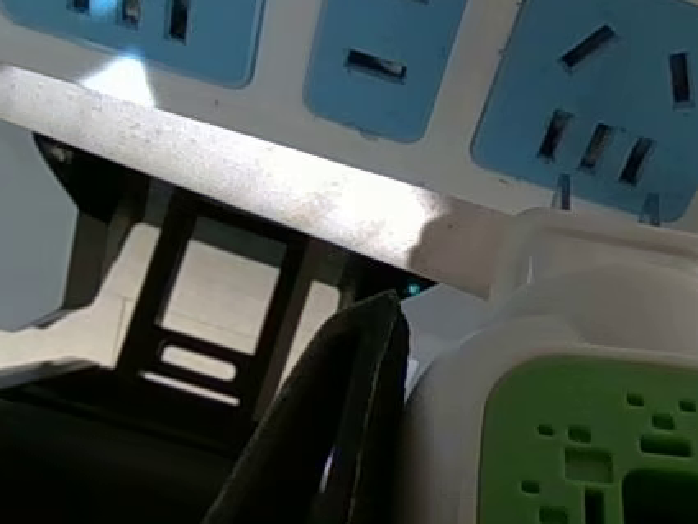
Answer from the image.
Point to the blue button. not found
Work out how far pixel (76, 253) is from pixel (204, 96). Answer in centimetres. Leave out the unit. 74.8
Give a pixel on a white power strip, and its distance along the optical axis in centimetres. (621, 101), 16.1 cm
